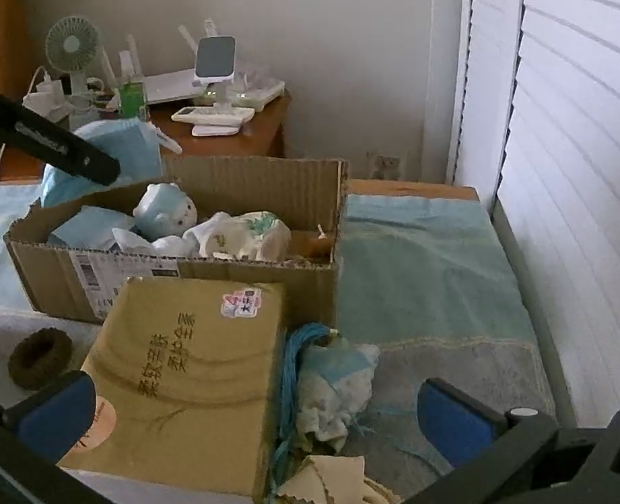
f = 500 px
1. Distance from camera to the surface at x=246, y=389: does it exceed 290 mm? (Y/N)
N
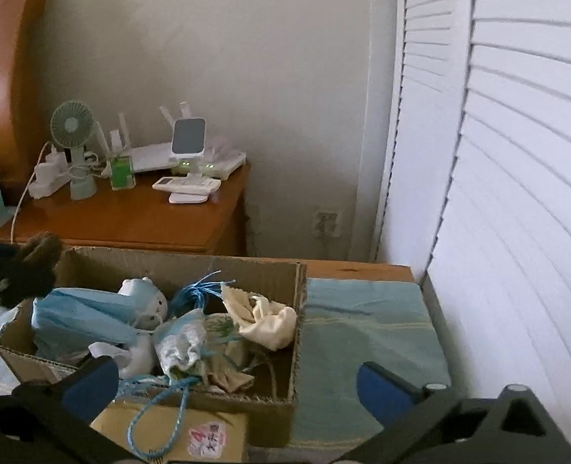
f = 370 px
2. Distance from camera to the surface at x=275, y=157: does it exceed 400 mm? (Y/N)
Y
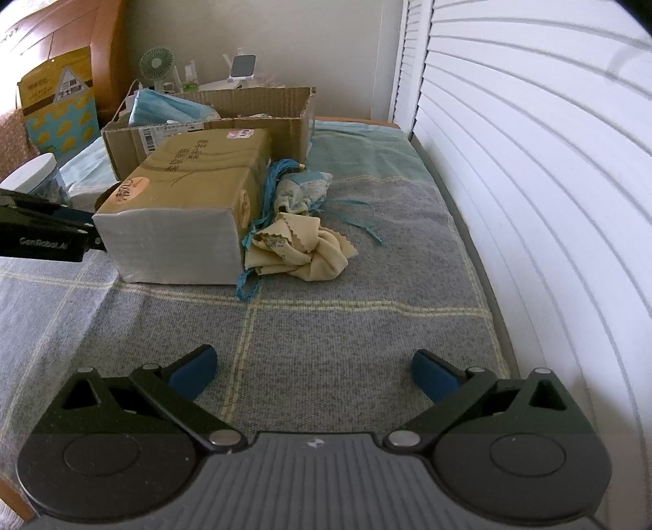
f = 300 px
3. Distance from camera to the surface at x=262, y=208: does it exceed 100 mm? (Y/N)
Y
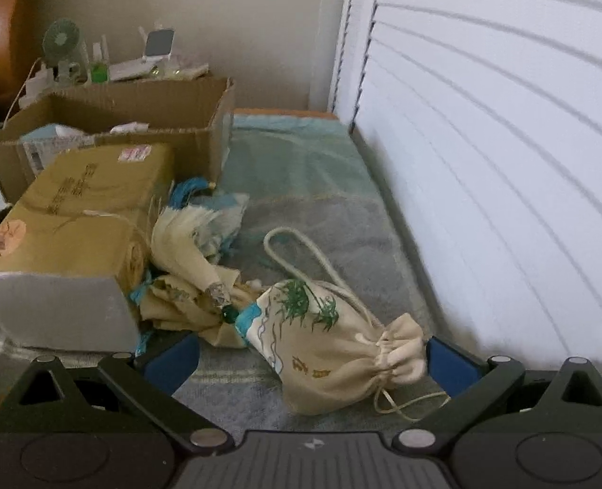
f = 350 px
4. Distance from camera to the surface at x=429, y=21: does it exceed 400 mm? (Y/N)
N
